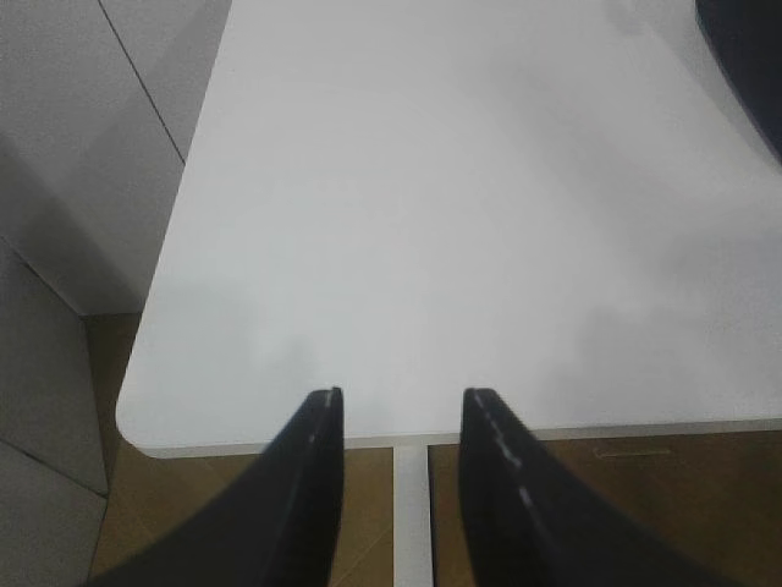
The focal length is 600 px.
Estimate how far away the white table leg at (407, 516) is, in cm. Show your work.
Actual span ≈ 5.1 cm
Endpoints: (394, 516), (429, 516)
Span in the image = 429 - 394 = 35 px
Distance = focal length · actual span / span in the image = 600 · 5.1 / 35 = 87.4 cm
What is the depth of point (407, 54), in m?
0.55
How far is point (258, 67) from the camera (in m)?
0.56
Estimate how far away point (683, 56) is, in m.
0.50
